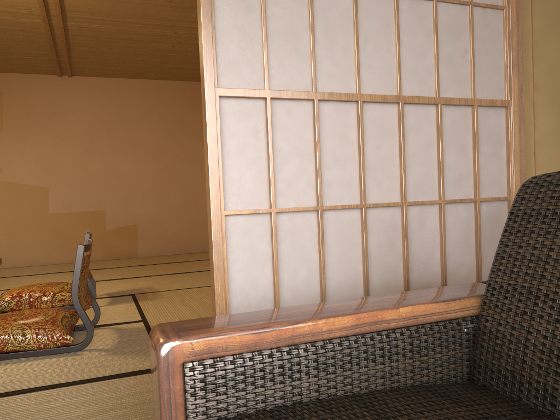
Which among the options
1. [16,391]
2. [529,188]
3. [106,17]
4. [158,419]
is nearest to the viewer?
[158,419]

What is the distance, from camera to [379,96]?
1.34m

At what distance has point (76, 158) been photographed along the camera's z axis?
652 centimetres

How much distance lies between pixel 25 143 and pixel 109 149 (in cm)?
102

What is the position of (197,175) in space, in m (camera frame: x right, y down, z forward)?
(-1.22, -0.64, 7.11)

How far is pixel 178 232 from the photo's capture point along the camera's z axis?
7.04 metres

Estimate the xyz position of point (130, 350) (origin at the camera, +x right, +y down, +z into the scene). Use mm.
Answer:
(-755, 665, 2458)

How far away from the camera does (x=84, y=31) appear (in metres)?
4.86

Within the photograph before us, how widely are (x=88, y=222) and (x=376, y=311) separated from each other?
6373 mm

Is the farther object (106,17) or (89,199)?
(89,199)

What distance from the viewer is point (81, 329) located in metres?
2.89

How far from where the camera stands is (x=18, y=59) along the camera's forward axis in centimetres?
567

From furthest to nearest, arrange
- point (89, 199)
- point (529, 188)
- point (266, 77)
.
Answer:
point (89, 199)
point (266, 77)
point (529, 188)

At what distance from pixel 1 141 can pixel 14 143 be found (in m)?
0.14

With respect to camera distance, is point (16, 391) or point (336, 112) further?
point (336, 112)

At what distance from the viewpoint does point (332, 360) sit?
32.7 inches

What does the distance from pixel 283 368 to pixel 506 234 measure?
49 centimetres

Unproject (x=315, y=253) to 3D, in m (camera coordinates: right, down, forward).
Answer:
(0.18, 0.17, 2.49)

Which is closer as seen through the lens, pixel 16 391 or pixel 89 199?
pixel 16 391

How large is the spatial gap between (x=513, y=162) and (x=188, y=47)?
4713 mm

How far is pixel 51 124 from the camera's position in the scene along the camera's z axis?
6406 millimetres

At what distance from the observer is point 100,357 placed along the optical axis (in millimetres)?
2363

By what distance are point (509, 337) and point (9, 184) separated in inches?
263
